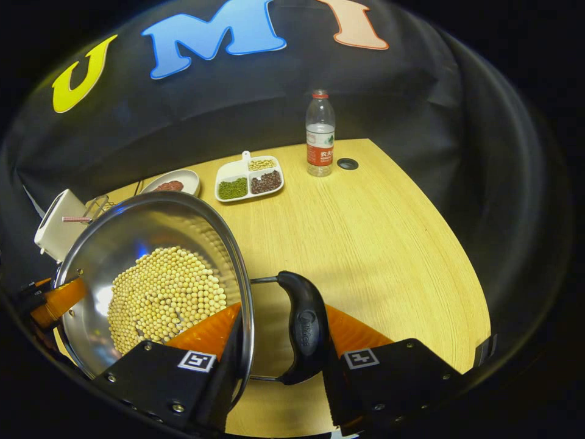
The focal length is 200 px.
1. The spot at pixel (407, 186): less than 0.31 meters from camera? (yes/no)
no
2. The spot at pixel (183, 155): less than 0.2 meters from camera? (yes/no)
no
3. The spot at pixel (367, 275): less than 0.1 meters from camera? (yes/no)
no
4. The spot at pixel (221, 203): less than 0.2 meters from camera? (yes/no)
no
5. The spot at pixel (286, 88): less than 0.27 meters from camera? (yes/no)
no
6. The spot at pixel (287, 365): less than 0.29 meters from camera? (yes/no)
yes
